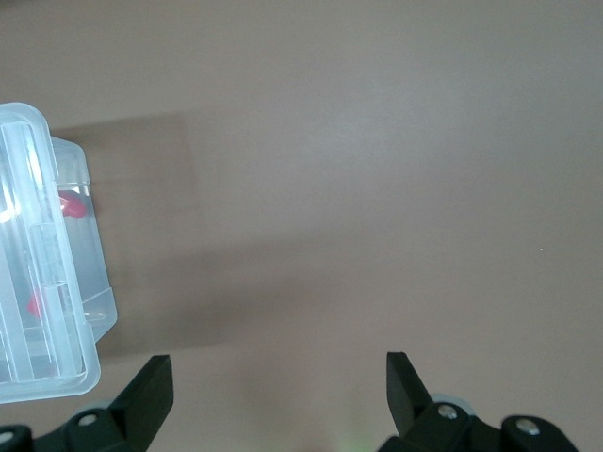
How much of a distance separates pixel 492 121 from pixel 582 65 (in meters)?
0.163

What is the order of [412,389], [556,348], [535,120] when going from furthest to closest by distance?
[556,348] > [535,120] > [412,389]

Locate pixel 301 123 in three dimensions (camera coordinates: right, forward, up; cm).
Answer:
(-0.3, 61.7, 17.5)

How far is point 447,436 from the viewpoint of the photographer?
0.312 ft

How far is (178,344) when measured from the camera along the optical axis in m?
0.679

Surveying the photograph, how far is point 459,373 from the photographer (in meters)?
0.667

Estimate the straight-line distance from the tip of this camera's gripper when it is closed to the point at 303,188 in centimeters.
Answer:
48.5

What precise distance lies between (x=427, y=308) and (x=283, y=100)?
0.443 metres

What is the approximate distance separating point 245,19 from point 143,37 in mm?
175

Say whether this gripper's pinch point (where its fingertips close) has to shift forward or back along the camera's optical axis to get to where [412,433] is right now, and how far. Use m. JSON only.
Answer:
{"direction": "back", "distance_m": 0.075}

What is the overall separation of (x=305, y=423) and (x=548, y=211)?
1.916 ft

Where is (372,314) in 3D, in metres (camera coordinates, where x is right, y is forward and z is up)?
(0.124, 0.658, -0.156)

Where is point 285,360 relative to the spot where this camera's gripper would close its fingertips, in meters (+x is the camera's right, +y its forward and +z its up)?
(-0.023, 0.512, -0.187)

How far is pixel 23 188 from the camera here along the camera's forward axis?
0.490 m

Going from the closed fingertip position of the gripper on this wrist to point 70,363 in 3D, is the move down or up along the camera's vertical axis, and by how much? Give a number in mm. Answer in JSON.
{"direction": "down", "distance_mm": 139}

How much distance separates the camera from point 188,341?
0.678 metres

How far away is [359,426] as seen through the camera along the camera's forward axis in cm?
68.9

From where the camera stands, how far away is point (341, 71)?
603 mm

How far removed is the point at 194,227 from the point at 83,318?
0.728 feet

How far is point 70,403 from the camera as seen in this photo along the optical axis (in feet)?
2.297

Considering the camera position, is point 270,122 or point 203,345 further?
point 203,345

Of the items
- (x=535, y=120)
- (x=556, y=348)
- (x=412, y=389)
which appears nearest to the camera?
(x=412, y=389)

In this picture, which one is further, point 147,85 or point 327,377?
point 327,377

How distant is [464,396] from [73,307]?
67.5cm

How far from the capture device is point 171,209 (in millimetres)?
645

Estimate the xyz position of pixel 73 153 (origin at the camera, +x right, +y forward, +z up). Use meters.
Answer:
(-0.388, 0.609, 0.126)

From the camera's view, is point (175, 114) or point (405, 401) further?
point (175, 114)
